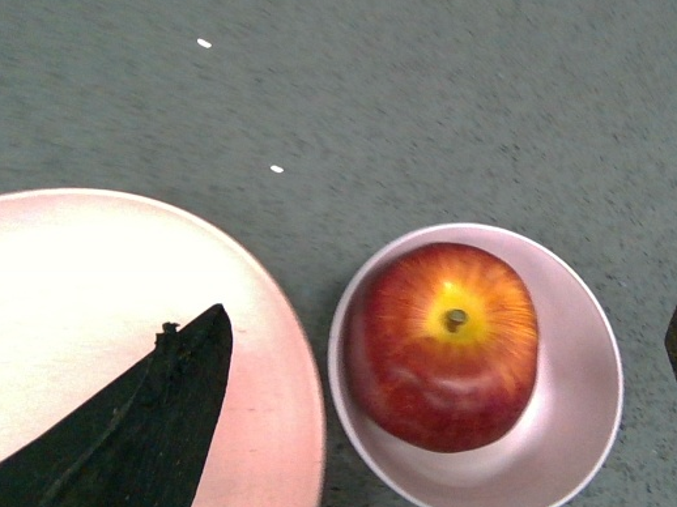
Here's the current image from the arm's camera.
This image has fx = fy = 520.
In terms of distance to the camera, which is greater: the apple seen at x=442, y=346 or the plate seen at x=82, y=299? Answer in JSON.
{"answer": "plate"}
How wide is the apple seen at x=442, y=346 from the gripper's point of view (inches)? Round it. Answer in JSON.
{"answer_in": 3}
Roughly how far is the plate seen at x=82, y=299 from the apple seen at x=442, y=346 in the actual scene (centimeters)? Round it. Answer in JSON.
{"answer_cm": 17}
